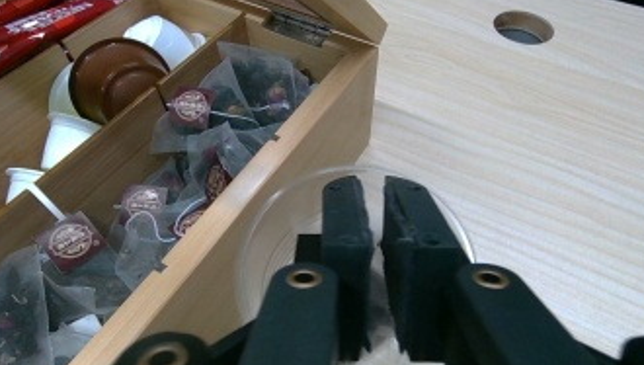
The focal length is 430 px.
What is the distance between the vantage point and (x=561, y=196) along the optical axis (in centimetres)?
25.3

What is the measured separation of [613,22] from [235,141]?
36.5 centimetres

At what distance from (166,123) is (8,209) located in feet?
0.246

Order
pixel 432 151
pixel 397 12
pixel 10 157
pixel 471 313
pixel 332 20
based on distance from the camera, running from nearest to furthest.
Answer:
pixel 471 313, pixel 332 20, pixel 10 157, pixel 432 151, pixel 397 12

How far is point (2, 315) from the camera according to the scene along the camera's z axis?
0.512ft

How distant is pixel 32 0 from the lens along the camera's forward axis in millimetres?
249

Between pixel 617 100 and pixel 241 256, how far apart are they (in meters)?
0.293

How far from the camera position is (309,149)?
0.195 m

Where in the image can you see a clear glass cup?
[276,217]

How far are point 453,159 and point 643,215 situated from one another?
11.3 cm

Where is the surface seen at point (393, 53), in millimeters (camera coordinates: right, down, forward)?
(57, -103, 339)

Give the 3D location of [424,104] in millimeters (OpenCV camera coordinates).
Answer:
(74, -56, 303)

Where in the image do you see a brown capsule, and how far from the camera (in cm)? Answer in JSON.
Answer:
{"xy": [110, 71], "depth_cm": 20.5}

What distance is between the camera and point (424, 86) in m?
0.314

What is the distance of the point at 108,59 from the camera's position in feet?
0.686

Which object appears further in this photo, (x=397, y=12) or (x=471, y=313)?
(x=397, y=12)

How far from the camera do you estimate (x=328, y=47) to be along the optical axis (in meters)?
0.223

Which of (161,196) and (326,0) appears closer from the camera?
(326,0)

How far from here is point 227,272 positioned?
172 mm
